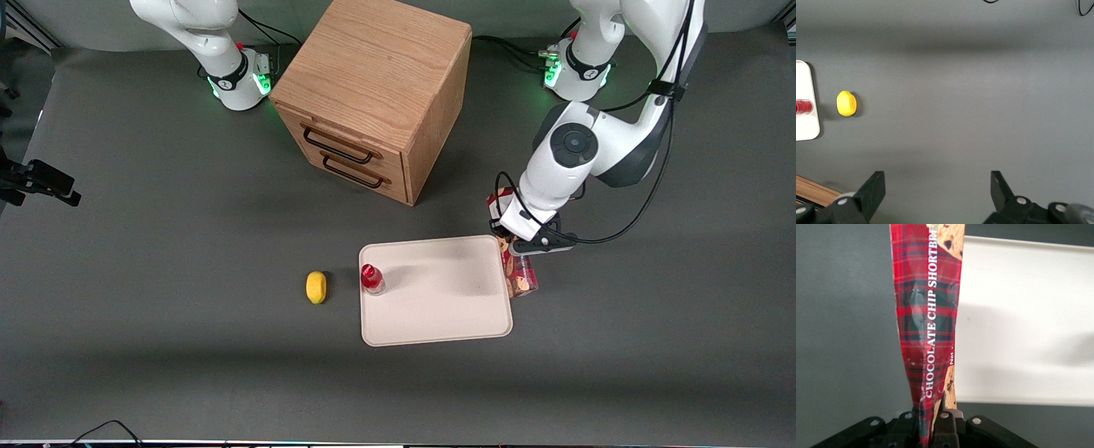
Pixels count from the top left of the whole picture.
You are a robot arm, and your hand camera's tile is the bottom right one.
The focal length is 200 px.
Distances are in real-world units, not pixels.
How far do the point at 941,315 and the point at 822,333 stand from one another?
0.912 ft

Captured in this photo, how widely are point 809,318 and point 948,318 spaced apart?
0.290 meters

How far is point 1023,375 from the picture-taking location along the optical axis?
0.336 m

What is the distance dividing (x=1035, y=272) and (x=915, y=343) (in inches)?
11.69

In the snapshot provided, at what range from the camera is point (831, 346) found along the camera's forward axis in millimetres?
311

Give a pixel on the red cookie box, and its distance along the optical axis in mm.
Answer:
[927,322], 105 mm

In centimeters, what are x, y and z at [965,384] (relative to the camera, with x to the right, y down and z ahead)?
(3.4, 8.2, 33.0)

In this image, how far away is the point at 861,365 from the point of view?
1.037 ft

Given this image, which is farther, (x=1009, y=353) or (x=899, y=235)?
(x=1009, y=353)

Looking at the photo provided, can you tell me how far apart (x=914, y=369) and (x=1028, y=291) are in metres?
0.284

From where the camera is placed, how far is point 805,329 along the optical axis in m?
0.306

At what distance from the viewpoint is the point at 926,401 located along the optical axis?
0.107 metres

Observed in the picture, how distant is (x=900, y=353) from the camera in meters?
0.320

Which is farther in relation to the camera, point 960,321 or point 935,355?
point 960,321

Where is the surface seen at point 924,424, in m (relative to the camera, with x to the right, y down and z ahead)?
(-0.012, 0.049, 0.107)

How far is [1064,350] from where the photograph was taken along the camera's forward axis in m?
0.337

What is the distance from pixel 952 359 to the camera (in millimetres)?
157

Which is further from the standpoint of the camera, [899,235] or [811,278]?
[811,278]
